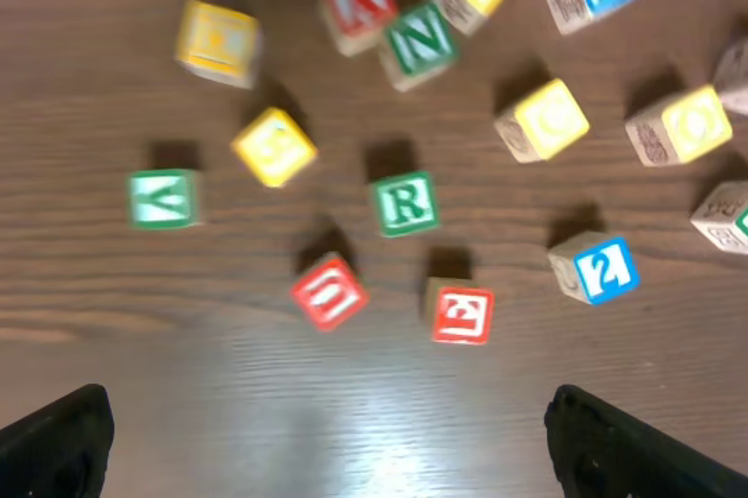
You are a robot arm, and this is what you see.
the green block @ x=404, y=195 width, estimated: 0.031 m
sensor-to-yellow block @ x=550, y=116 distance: 0.232 m
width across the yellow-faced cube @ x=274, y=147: 0.032 m
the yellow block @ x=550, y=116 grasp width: 0.029 m
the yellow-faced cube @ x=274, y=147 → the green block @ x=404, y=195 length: 0.071 m
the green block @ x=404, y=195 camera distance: 0.236 m
